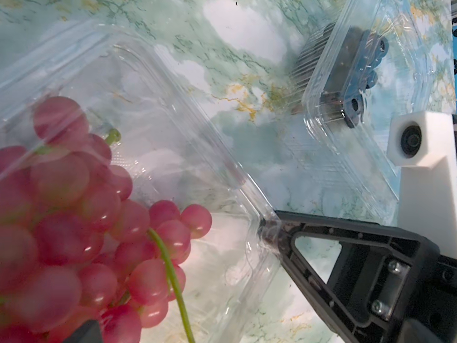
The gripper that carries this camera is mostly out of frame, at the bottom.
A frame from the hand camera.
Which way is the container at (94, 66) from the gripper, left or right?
left
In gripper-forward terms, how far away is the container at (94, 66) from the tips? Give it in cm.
approx. 10.9 centimetres
